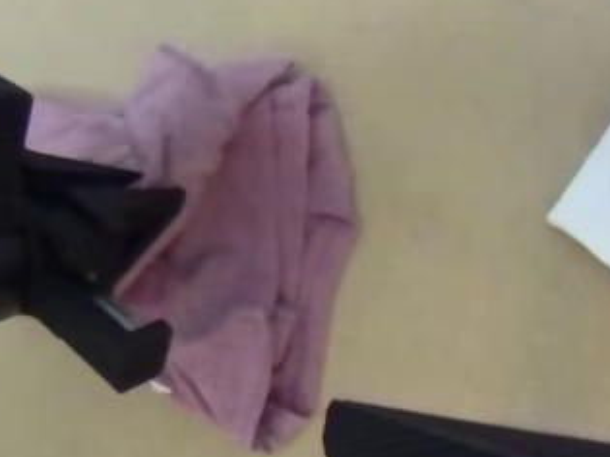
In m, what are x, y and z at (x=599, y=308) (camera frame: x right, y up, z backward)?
(0.190, -0.047, -0.391)

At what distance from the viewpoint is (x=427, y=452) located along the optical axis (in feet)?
0.270

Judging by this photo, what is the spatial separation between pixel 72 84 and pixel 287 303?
0.199 m

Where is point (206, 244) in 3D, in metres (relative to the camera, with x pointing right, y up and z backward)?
(-0.057, -0.009, -0.381)

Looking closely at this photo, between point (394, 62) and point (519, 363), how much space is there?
7.89 inches

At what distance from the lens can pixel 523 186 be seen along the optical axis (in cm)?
40.6

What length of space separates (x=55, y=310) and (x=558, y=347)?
29.5 centimetres

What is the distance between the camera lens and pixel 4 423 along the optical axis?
0.360 metres

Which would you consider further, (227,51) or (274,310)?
(227,51)

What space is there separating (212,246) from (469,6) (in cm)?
24.1

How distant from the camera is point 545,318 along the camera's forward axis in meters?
0.389

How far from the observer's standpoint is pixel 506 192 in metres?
0.405

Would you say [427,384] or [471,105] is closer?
[427,384]

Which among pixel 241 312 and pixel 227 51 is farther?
pixel 227 51

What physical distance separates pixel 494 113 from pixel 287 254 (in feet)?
0.540

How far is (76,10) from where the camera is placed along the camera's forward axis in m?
0.422

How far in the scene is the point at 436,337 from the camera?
1.259 feet

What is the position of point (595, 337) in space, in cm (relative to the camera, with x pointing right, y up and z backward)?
(18.6, -6.5, -38.7)

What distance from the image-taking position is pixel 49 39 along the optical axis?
0.416m

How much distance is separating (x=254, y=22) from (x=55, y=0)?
0.465 ft

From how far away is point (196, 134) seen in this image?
378 mm
